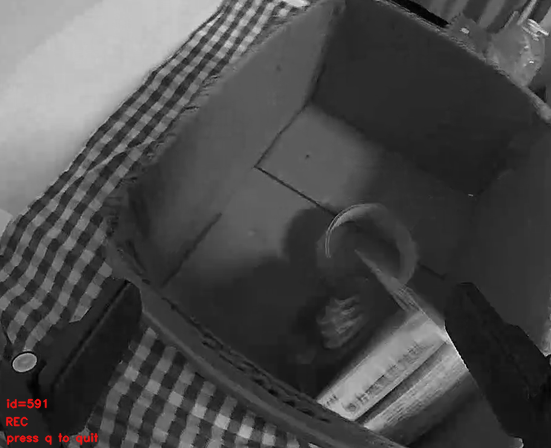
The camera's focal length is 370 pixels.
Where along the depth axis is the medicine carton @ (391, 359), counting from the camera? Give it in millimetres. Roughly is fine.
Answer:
179
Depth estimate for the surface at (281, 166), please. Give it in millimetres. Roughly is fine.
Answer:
334
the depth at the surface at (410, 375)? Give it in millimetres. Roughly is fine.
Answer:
178
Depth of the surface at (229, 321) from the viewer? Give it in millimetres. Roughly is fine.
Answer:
268
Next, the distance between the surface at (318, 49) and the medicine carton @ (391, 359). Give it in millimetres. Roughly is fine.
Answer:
243
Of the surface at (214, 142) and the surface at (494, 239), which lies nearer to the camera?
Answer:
surface at (214, 142)
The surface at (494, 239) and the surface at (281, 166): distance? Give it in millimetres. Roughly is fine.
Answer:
197
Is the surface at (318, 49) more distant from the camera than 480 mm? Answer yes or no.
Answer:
No.
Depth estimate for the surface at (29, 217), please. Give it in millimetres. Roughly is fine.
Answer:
259
